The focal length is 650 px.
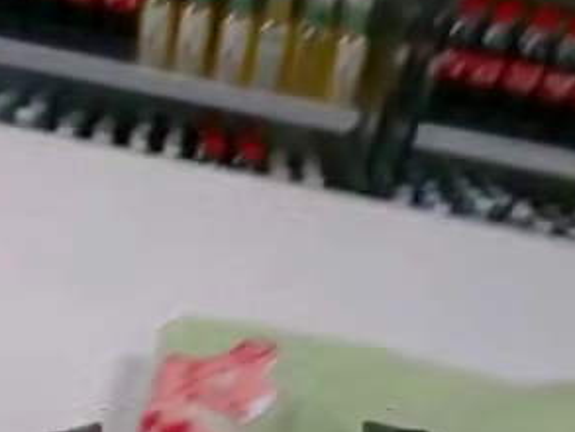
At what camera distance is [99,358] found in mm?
316

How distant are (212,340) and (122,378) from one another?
0.194ft

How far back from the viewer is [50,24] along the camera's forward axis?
1.17 metres

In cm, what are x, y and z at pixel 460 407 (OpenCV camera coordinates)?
(9.3, 10.5, 35.9)

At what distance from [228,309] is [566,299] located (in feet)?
0.89

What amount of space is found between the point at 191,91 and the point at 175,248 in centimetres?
83.1

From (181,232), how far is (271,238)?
0.222ft

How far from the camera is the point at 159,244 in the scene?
1.415ft

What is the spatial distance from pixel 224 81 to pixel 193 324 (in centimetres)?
92.4

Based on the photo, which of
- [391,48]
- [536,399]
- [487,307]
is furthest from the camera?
[391,48]

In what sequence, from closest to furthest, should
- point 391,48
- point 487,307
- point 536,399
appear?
point 536,399 < point 487,307 < point 391,48

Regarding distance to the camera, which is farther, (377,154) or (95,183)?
(377,154)

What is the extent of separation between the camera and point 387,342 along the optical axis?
0.39 meters

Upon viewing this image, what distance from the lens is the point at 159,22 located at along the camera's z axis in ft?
3.87

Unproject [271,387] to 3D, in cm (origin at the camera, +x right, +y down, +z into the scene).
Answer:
(-0.9, 8.9, 33.0)

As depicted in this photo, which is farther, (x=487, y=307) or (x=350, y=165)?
(x=350, y=165)

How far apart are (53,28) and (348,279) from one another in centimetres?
95.1

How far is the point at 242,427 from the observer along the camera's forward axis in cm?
29.9

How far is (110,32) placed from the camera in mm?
1194

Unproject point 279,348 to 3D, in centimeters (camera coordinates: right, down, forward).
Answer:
(-0.5, 7.4, 35.8)

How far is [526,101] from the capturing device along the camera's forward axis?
1.32 metres

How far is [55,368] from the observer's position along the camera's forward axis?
301 mm

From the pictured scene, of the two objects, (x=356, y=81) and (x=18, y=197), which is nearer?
(x=18, y=197)
